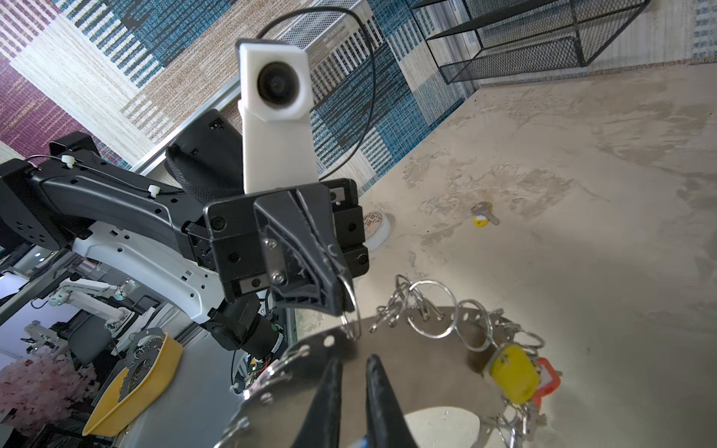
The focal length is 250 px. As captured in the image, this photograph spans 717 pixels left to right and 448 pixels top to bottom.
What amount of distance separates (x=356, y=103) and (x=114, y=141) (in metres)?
0.581

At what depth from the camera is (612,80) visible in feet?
1.371

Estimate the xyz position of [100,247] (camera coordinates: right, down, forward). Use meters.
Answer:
(-0.336, 0.033, 0.332)

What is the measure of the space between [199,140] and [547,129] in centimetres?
52.1

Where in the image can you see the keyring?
[456,317]

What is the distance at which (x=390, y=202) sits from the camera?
0.594 meters

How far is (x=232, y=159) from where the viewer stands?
0.211m

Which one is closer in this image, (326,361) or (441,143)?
(326,361)

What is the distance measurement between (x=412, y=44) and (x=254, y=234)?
2.396 ft

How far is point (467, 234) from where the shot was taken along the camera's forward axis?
38.9 centimetres

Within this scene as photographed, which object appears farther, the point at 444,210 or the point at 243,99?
the point at 444,210

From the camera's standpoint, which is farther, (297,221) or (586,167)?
(586,167)

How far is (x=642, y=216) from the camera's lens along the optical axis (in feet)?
0.862

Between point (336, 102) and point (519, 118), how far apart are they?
0.431m

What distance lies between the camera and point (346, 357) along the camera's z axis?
0.101 metres

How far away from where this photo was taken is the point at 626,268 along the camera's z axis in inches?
9.57

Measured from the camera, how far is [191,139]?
0.646 feet

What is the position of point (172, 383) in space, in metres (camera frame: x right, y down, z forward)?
(-0.472, 0.395, 0.652)
